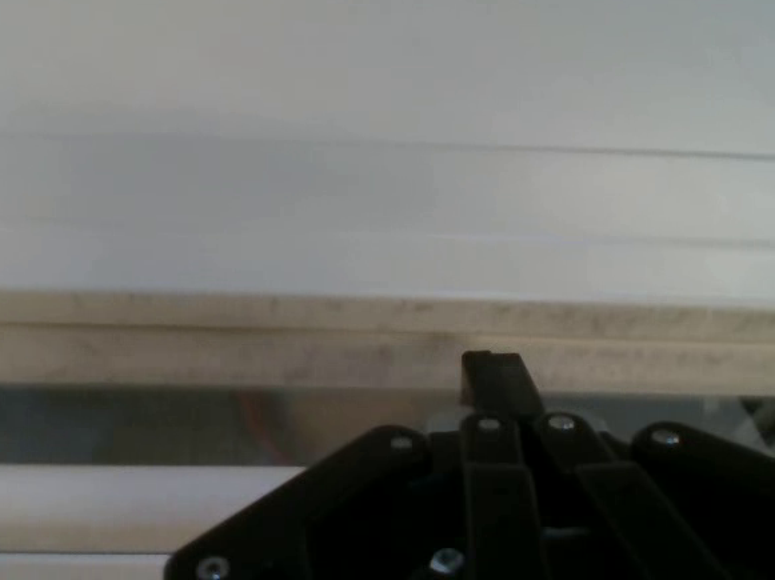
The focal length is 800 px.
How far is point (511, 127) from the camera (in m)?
0.26
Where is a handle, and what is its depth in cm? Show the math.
Location: (68, 500)
Opposite edges: (110, 552), (111, 465)
Span in the image = √((111 - 110)² + (552 - 465)²) = 87 px
Real span ≈ 2.1 cm
Distance from the camera = focal length × real span / span in the image = 800 × 2.1 / 87 = 19.3 cm
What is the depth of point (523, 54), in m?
0.28
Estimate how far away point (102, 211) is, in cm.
23.1
